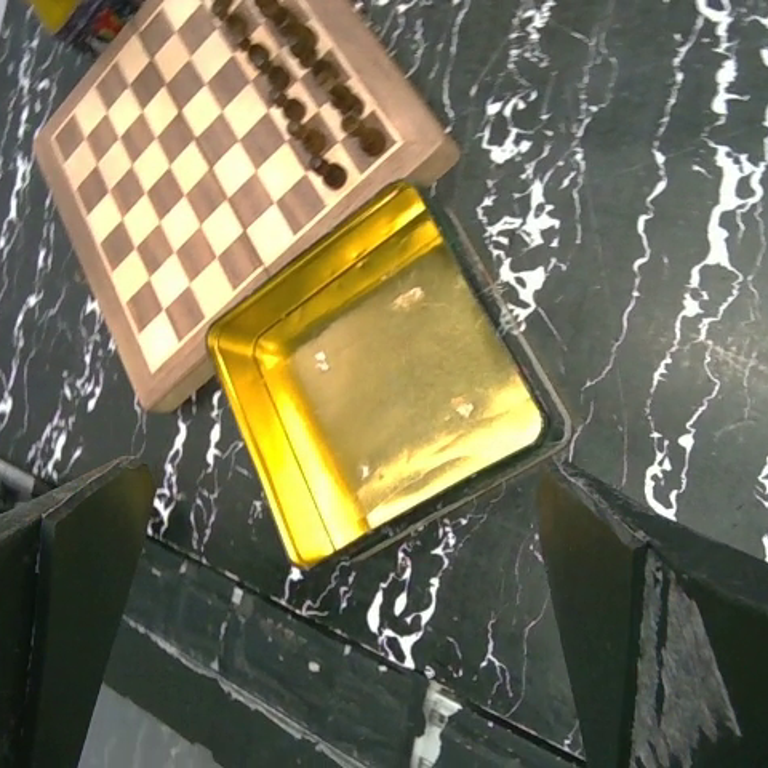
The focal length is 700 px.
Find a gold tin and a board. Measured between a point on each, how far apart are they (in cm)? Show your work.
Gold tin: at (399, 408), depth ≈ 43.3 cm
Board: at (196, 184), depth ≈ 50.3 cm
Offset in the image plane ≈ 21.7 cm
Depth offset = 50.3 − 43.3 = 7.0 cm
Straight-line distance = √(offset in the image plane² + depth offset²) = √(21.7² + 7.0²) = 22.8 cm
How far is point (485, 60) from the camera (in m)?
0.43
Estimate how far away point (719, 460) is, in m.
0.34
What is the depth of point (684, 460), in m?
0.35
